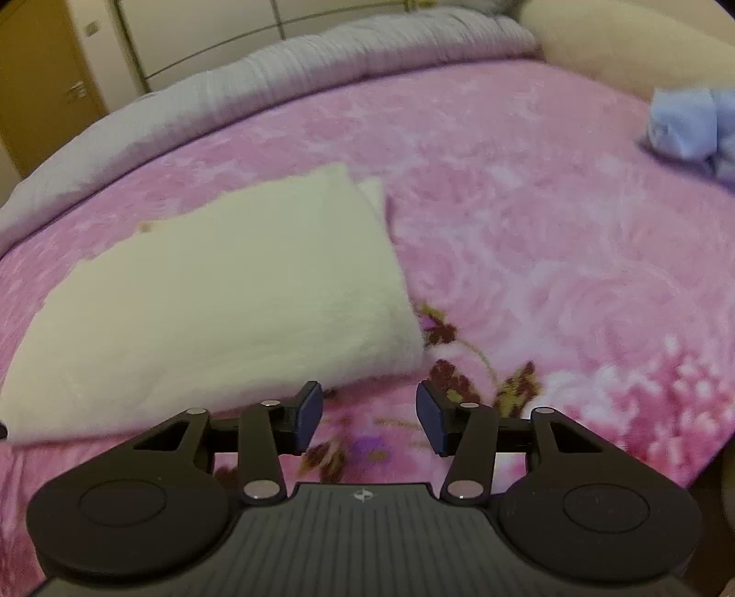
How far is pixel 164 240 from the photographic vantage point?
33.6cm

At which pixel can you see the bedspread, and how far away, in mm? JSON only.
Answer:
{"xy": [551, 256], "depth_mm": 238}

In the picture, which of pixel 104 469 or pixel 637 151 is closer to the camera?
pixel 104 469

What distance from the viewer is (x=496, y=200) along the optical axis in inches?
11.87

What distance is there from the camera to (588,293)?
0.675ft

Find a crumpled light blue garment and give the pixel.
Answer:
(689, 123)

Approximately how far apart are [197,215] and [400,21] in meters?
0.867

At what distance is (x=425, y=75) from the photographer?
69.4 centimetres

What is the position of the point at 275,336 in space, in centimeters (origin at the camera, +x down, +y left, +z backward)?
(1.5, 5.5, -20.4)

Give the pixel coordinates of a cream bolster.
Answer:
[633, 41]

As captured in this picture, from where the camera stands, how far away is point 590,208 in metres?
0.270

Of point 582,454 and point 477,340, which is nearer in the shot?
point 582,454

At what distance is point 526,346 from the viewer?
0.624 ft

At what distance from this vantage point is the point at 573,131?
397mm

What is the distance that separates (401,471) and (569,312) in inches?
5.83

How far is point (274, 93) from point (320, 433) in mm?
804

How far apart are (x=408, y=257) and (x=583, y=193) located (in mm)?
211

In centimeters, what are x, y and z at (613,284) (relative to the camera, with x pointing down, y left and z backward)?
(-2.1, -18.5, -20.6)

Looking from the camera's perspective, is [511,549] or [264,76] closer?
[511,549]

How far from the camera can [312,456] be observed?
17.3 cm
